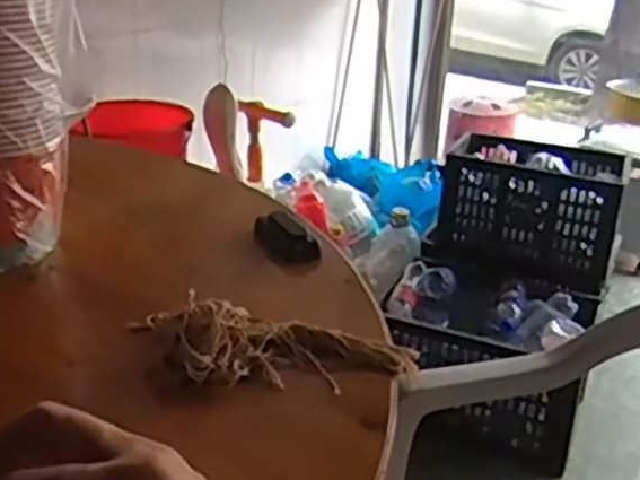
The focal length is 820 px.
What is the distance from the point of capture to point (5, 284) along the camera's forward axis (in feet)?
2.869

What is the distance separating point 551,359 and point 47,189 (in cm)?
64.1

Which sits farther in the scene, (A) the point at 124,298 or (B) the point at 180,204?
(B) the point at 180,204

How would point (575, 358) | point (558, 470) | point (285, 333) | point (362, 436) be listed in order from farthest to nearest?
point (558, 470), point (575, 358), point (285, 333), point (362, 436)

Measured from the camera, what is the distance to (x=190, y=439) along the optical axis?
2.176 feet

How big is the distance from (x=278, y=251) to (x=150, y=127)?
1068 mm

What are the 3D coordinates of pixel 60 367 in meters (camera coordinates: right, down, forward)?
(-0.233, 0.115, 0.743)

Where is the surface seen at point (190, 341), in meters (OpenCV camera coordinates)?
(-0.113, 0.089, 0.719)

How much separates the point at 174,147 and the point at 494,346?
867 millimetres

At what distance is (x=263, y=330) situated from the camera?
30.63 inches

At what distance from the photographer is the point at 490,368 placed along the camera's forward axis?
1053 mm

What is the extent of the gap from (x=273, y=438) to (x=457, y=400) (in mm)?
423

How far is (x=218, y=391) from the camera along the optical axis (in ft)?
2.306

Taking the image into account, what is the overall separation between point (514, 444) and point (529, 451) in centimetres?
3.8

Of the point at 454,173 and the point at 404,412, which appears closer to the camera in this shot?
the point at 404,412

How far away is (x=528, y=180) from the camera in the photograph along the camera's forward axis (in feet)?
6.591

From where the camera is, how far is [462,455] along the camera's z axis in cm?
174.9

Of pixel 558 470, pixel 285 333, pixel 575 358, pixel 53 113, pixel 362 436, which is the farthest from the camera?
pixel 558 470

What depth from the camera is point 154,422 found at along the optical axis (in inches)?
26.29

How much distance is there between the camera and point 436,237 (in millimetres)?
2149

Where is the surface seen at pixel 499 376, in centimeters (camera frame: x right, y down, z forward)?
(22.9, 17.4, 103.9)

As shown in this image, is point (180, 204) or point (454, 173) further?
point (454, 173)

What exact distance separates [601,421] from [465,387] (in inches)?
43.93
